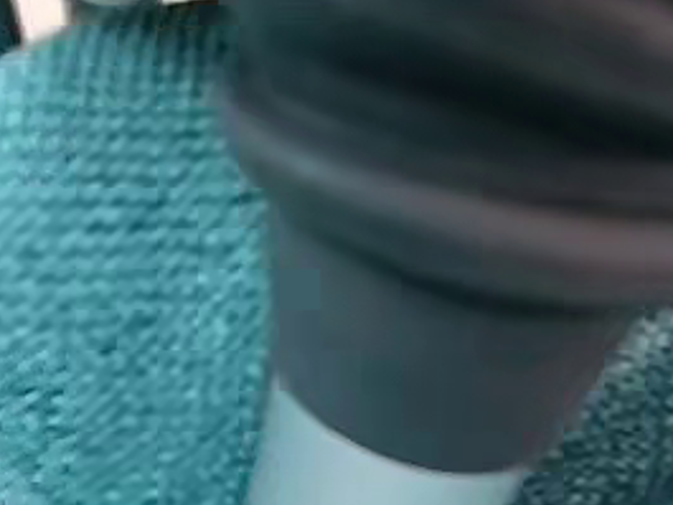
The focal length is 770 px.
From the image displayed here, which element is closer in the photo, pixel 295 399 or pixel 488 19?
pixel 488 19

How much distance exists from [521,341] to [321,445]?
0.02 meters

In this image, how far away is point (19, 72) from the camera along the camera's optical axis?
0.283ft

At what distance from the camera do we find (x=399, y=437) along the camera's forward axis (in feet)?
0.23

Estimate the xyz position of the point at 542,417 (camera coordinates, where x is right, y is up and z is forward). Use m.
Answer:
(0.019, -0.016, 0.073)

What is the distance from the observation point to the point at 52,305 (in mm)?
84

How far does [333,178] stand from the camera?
61mm

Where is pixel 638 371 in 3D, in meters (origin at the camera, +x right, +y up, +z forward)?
(0.036, -0.014, 0.095)

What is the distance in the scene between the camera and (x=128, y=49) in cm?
8.9

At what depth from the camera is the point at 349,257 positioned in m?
0.07

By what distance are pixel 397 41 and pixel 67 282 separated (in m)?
0.05

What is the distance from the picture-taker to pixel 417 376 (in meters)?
0.07

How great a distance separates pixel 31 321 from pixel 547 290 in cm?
5.5

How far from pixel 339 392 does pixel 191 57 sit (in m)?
0.04

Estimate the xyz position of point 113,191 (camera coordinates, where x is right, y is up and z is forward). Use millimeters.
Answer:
(-25, 7, 85)

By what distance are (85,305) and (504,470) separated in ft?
0.16

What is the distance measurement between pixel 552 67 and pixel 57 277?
0.183 feet

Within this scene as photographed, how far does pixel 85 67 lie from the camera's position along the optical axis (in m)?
0.09

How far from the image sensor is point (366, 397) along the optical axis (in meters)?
0.07
